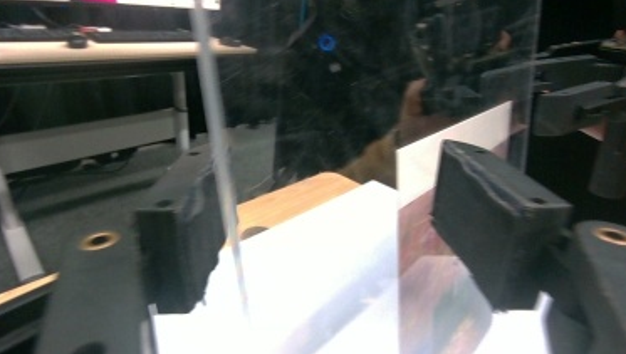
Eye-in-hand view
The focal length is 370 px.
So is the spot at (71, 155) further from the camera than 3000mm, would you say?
No.
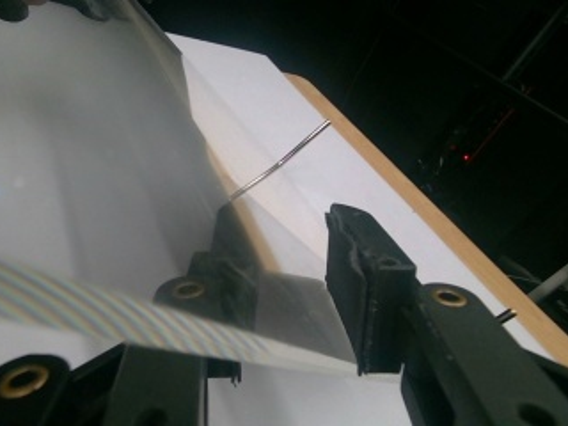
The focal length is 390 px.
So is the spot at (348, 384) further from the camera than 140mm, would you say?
Yes.
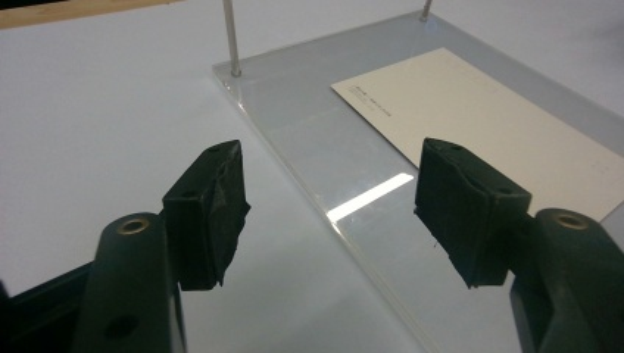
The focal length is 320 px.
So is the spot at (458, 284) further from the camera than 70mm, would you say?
Yes.
